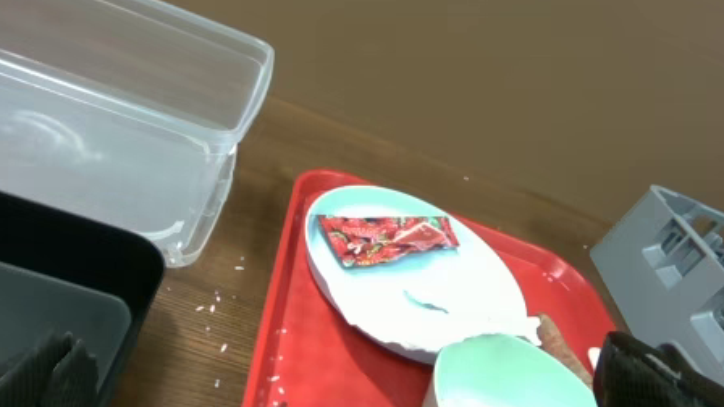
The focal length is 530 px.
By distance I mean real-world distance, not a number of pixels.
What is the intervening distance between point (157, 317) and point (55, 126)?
0.640ft

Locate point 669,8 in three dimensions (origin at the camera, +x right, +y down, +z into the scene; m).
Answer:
(0.334, -0.211, 0.564)

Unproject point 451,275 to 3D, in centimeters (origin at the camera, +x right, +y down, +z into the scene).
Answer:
(7.3, 5.8, 43.8)

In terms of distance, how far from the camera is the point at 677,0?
22.03 inches

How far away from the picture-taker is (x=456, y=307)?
1.324 feet

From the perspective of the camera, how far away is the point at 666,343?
18.12 inches

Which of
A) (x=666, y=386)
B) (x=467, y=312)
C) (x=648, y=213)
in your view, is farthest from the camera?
(x=648, y=213)

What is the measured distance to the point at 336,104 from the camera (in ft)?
2.018

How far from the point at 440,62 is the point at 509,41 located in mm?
79

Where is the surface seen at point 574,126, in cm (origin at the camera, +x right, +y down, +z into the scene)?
(25.7, -9.4, 63.7)

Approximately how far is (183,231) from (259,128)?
0.204 meters

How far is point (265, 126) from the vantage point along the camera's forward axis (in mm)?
535

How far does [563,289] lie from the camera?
506mm

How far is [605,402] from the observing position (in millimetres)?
95

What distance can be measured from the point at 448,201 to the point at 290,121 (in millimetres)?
192

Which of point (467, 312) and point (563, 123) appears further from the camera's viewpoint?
point (563, 123)

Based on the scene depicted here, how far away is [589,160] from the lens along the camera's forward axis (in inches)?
26.08

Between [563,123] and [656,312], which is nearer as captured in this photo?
[656,312]

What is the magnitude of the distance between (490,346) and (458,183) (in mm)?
312

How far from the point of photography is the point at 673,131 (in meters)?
0.643

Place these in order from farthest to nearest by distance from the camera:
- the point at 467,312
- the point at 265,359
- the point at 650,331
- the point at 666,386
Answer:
the point at 650,331 > the point at 467,312 > the point at 265,359 > the point at 666,386

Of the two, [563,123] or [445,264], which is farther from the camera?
[563,123]

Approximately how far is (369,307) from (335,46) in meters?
0.329
